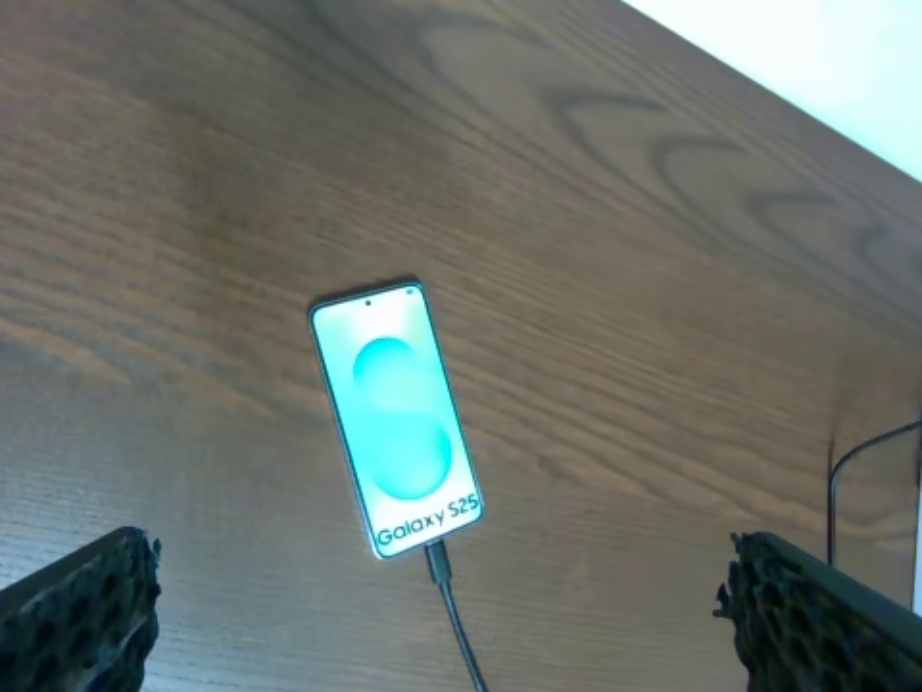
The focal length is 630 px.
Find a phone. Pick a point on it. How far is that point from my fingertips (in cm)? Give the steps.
Where the fingertips would meet: pixel (434, 568), depth ≈ 9.5 cm
Phone: pixel (379, 346), depth ≈ 35.4 cm
Ahead = object depth − fingertip depth = 35.4 − 9.5 = 25.9 cm
Right of the fingertips ≈ -3.4 cm
Down from the fingertips ≈ -3.4 cm
Distance = √(ahead² + right² + down²) = √(25.9² + (-3.4)² + (-3.4)²) = 26.3 cm
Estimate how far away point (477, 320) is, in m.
0.391
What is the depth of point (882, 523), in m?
0.540
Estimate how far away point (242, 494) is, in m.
0.325
